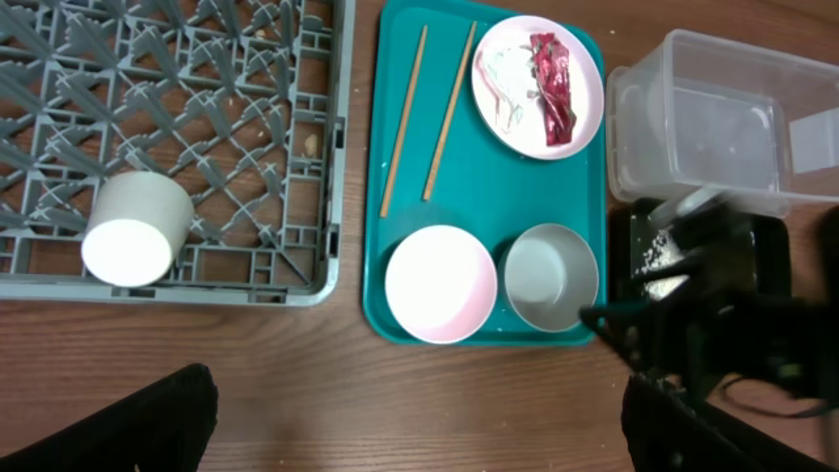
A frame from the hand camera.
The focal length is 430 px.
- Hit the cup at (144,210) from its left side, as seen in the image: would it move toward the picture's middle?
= yes
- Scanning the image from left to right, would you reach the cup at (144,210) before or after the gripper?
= before
